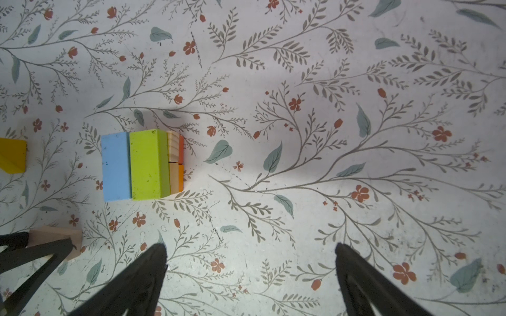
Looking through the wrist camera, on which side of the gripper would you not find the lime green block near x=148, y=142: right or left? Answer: Right.
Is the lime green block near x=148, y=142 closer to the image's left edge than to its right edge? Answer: Yes.
